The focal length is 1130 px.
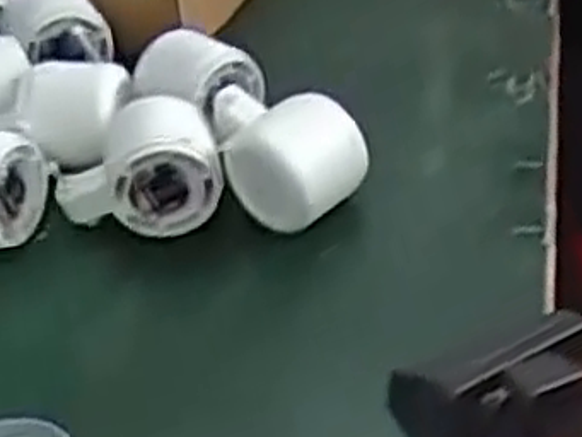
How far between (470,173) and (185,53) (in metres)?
0.179

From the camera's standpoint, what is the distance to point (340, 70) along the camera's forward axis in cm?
75.2

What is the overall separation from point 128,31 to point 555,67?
29.0 centimetres

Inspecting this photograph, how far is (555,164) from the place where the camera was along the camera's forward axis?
625 mm

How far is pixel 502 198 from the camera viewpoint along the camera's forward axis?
64.3 cm

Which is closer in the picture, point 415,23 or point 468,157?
point 468,157

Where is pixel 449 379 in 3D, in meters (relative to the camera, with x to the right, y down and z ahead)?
(0.051, 0.051, 0.358)

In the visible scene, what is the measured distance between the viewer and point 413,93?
28.85 inches

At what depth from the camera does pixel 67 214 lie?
23.74 inches

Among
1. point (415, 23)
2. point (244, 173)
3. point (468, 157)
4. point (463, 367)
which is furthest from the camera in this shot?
point (415, 23)

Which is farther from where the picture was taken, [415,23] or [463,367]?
[415,23]

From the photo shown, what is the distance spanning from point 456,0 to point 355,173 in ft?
1.039

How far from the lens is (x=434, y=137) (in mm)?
684

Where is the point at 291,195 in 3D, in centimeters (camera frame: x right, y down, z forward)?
(0.0, -1.2, 58.0)

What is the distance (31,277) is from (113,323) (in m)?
0.050

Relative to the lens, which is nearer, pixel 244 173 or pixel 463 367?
pixel 463 367

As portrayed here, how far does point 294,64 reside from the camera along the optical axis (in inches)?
29.69

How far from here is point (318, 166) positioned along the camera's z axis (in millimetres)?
587

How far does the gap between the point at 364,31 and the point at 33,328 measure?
14.13 inches

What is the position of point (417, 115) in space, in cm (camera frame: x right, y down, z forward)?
(8.0, -6.5, 70.7)

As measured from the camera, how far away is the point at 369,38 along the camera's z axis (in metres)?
0.805

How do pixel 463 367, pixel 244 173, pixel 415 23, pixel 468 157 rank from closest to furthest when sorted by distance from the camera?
pixel 463 367
pixel 244 173
pixel 468 157
pixel 415 23
